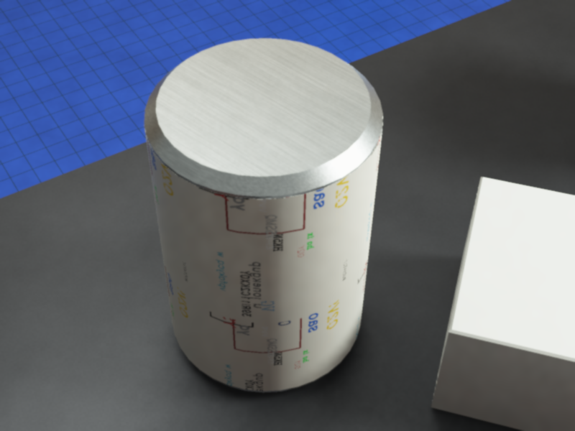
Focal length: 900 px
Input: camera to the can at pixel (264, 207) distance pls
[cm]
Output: 25.7cm
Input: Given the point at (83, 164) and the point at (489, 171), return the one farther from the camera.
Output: the point at (83, 164)
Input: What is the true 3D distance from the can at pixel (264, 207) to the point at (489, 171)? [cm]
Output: 18.8cm
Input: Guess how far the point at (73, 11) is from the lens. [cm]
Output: 173.0cm
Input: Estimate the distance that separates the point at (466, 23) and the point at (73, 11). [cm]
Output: 136.7cm
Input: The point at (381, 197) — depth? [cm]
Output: 40.2cm
